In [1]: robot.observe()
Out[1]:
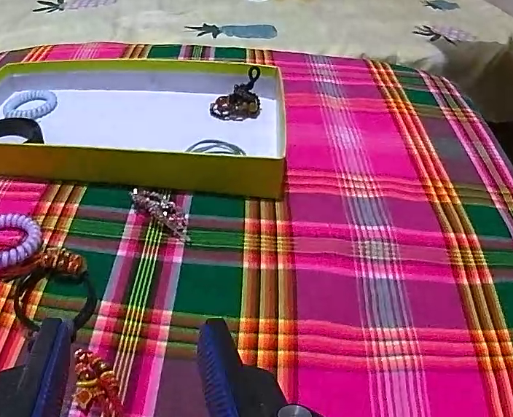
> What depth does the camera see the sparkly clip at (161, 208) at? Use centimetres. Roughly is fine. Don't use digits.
Twenty-nine centimetres
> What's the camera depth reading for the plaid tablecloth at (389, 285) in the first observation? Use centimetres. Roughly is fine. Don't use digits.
Twenty-six centimetres
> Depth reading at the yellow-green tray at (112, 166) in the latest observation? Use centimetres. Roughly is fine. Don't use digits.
Thirty centimetres
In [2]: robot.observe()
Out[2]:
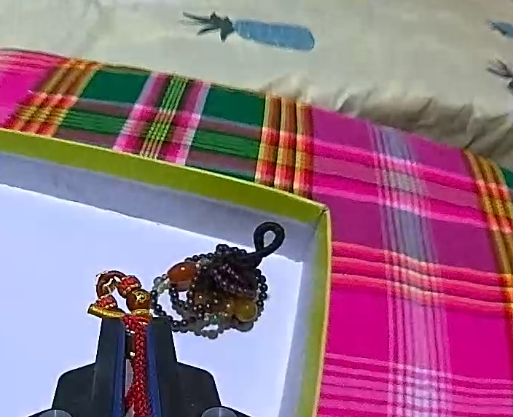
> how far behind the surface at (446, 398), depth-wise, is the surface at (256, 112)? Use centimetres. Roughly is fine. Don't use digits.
Ten centimetres
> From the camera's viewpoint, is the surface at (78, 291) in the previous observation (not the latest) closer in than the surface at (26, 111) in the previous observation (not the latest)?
Yes
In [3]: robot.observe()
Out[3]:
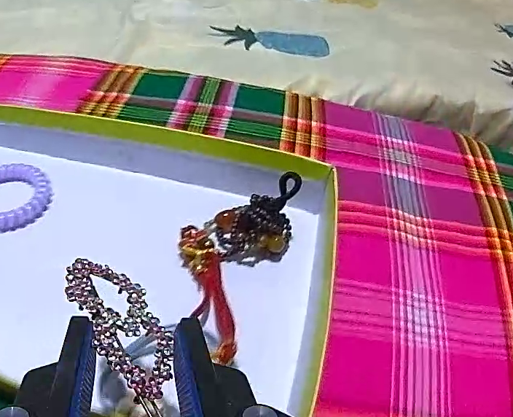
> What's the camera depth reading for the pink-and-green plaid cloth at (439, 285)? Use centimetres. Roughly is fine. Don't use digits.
Twenty-three centimetres
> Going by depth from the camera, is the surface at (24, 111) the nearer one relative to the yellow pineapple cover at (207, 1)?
Yes
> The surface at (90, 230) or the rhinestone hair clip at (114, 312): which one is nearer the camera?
The rhinestone hair clip at (114, 312)
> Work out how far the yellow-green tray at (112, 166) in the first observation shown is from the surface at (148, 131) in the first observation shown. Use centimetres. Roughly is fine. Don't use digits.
Seven centimetres
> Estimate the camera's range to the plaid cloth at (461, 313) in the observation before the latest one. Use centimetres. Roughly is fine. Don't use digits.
Twenty centimetres
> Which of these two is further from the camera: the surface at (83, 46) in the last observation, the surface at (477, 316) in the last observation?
The surface at (83, 46) in the last observation
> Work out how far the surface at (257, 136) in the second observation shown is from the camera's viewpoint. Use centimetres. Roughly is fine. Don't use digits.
Twenty-five centimetres
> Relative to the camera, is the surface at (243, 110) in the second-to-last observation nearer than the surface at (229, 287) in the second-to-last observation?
No
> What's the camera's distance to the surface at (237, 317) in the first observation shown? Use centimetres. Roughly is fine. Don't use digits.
Twenty-four centimetres
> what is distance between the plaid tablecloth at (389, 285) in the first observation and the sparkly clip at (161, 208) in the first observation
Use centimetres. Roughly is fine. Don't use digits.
Fifteen centimetres
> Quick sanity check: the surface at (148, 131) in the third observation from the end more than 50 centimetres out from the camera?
No
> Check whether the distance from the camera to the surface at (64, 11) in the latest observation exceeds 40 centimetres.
Yes
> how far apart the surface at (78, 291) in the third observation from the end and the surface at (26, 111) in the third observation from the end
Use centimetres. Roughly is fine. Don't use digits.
Twenty-two centimetres
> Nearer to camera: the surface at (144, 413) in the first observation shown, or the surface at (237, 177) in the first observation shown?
The surface at (144, 413) in the first observation shown
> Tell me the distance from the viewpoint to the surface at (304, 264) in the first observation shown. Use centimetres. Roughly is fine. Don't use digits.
Twenty-seven centimetres
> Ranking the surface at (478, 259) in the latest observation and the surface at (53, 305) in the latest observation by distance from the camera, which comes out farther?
The surface at (478, 259) in the latest observation
